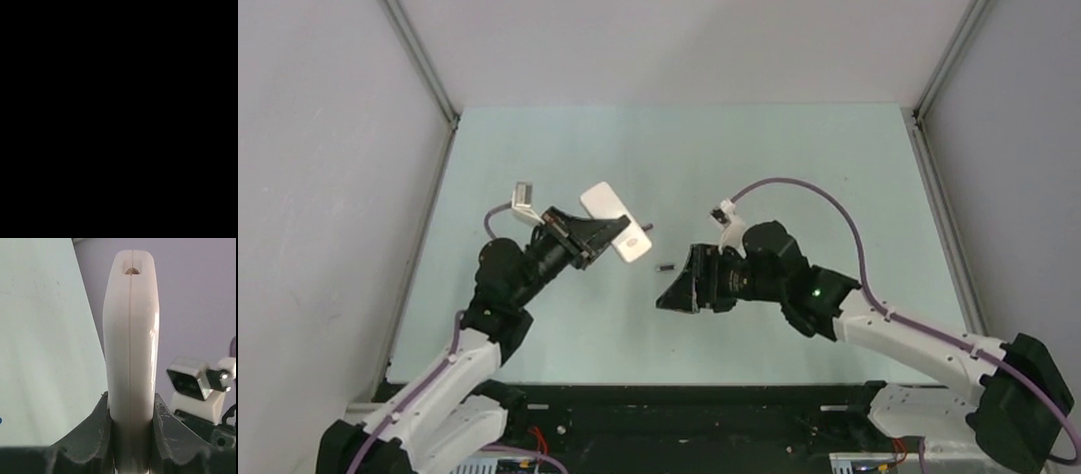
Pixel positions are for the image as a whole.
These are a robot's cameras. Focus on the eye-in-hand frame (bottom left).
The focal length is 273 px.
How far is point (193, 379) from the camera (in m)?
0.276
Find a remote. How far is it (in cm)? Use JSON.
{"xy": [131, 342], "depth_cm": 8.7}
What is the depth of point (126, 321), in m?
0.083
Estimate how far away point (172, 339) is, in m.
0.849
